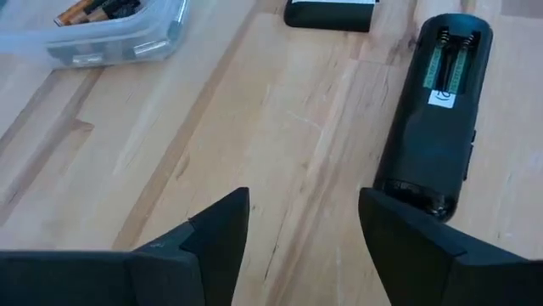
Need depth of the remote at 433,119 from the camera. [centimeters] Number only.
15.1
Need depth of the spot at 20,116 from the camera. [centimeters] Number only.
24.4
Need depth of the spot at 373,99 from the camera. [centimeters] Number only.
18.3
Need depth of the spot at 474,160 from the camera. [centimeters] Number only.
15.5
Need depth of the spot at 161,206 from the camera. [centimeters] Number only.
18.3
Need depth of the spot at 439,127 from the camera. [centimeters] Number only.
14.9
